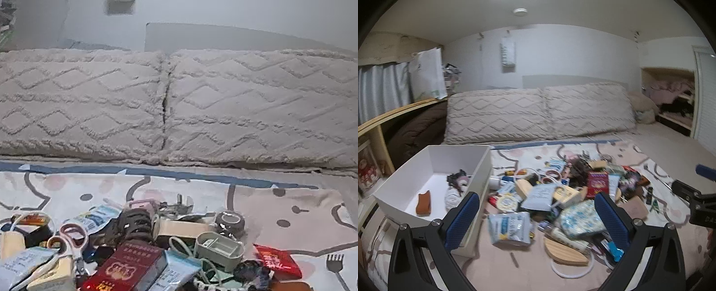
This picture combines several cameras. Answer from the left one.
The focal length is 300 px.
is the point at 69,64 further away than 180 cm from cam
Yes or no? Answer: no
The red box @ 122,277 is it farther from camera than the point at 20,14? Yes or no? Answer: no
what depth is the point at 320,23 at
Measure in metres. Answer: It's roughly 1.169 m from the lens.
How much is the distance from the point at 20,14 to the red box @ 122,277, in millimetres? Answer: They're about 1499 mm apart.
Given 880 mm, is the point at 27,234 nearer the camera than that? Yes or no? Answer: yes
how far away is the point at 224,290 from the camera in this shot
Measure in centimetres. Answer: About 28.0 cm from the camera.
